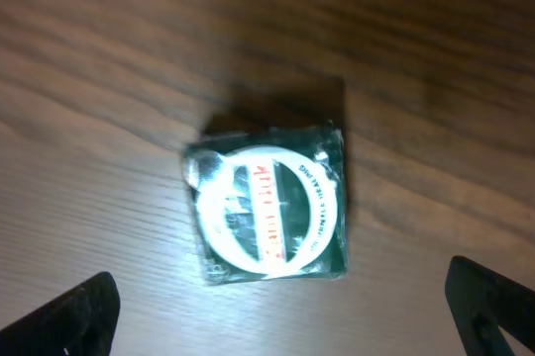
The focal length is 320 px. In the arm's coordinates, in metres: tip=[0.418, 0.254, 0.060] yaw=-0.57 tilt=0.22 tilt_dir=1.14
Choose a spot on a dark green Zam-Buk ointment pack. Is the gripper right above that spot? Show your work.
Dark green Zam-Buk ointment pack: at (267, 177)
Where the gripper would land: (276, 242)
Error right in the image ≈ -0.004 m
Error up in the image ≈ 0.027 m
Image right, in the arm's axes = (cos(yaw), sin(yaw)) = (cos(-0.57), sin(-0.57)) = (0.842, -0.540)
Image up, in the arm's axes = (-sin(yaw), cos(yaw)) = (0.540, 0.842)
Move = error right × image right + error up × image up = -0.004 × (0.842, -0.540) + 0.027 × (0.540, 0.842) = (0.011, 0.025) m
Target = tip + move = (0.418, 0.254) + (0.011, 0.025) = (0.429, 0.279) m
Distance to move = √(0.011² + 0.025²) = 0.027 m
Lined up (within 0.02 m)? 0.027 ≥ 0.02, so no
